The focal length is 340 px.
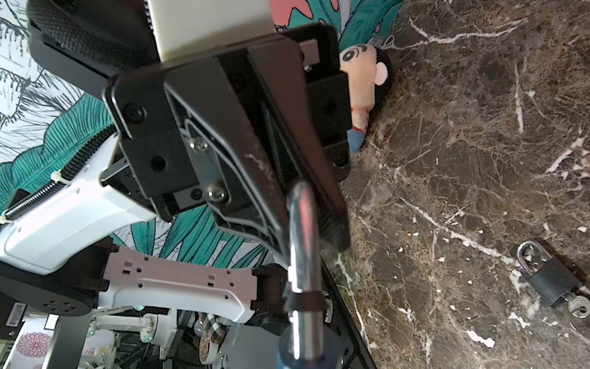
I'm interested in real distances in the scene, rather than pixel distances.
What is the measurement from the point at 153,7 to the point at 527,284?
1.186 feet

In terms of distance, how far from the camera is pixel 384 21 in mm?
713

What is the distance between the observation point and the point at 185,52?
0.14 meters

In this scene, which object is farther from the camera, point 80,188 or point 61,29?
point 80,188

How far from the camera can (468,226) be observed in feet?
1.27

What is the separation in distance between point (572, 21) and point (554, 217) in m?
0.20

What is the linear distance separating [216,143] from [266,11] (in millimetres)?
55

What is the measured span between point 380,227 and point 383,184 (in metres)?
0.07

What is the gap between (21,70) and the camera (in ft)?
1.91

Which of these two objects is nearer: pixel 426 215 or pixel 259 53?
pixel 259 53

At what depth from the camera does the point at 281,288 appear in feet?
1.65

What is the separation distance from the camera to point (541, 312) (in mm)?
296

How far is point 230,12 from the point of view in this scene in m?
0.13

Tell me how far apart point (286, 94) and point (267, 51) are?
23mm

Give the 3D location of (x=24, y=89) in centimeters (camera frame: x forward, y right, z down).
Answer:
(59.6, -45.0, -14.5)

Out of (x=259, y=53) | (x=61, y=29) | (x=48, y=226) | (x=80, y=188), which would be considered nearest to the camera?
(x=259, y=53)

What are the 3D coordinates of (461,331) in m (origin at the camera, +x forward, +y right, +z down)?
(0.356, 0.181, 0.150)

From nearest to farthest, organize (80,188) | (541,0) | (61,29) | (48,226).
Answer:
1. (61,29)
2. (80,188)
3. (48,226)
4. (541,0)

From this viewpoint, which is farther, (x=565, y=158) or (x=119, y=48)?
(x=565, y=158)

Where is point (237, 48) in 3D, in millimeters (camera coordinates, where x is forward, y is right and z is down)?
(131, -21, -46)

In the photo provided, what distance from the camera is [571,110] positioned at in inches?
12.97

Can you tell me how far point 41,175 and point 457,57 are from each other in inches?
29.14

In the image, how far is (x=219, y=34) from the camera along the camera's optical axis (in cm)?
13.5
